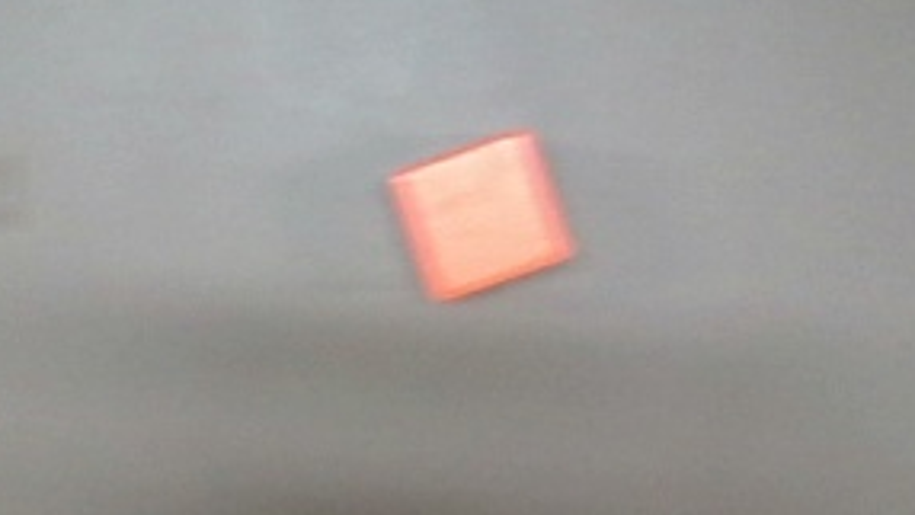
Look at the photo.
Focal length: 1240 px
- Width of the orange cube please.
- The width across the orange cube works out to 5.7 cm.
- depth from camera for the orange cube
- The orange cube is at a depth of 44.7 cm.
